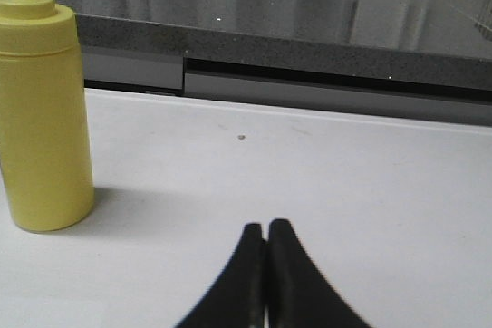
is there a bottle here
Answer:
Yes
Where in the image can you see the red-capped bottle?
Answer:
Not in this picture
